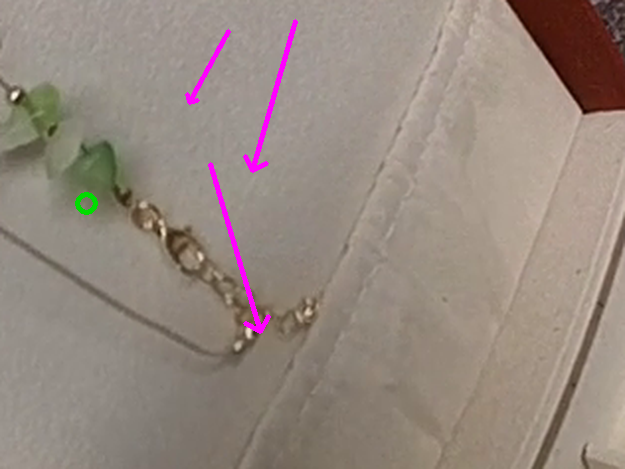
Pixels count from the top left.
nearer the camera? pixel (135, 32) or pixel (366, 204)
pixel (135, 32)
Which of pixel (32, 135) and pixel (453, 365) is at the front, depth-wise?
pixel (32, 135)
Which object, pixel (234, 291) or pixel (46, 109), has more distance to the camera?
pixel (234, 291)
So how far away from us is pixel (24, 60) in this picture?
87 mm
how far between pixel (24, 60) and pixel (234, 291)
49 mm
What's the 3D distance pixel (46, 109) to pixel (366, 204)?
61 mm
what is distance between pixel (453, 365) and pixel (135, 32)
91 mm
